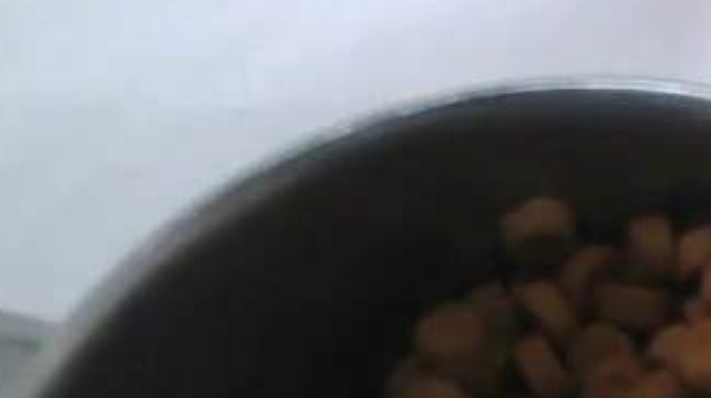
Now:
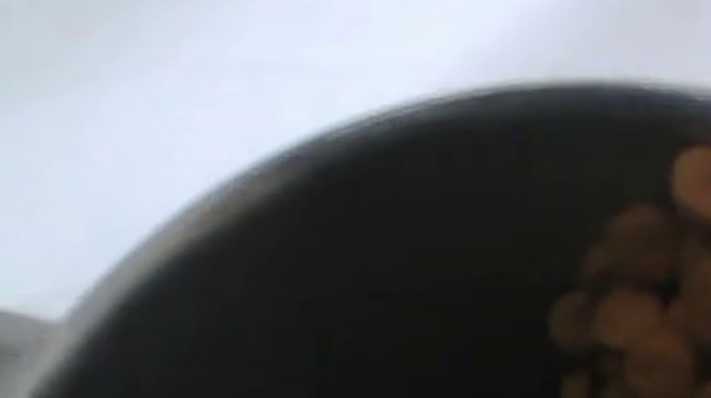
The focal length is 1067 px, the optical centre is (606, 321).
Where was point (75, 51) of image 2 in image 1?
out of view
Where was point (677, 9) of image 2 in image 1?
[656, 14]
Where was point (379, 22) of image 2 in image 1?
out of view
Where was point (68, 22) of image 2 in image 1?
out of view
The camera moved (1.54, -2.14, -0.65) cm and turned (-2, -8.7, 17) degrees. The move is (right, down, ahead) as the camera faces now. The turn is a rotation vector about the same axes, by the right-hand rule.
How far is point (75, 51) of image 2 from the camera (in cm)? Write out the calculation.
Match in image 1: out of view, so can't triangulate
Depth ≈ 36.4 cm
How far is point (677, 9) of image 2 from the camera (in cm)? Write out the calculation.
Match in image 1: (656, 14)
Lens distortion: small
Without the rotation = (656, 14) rotated by (2, 8.7, -17) degrees = (719, -56)
Parallax in y = -56 - 9 = -65 px
Pixels from centre = -56 - 321 = -377 px
Depth = (focal length × move down - pixels from centre × move ahead) / parallax = (1067 × (-2.14) - (-377) × (-0.65)) / (-65) = (-2283.38 - 245.05) / (-65) = -2528.43 / (-65) = 38.9 cm
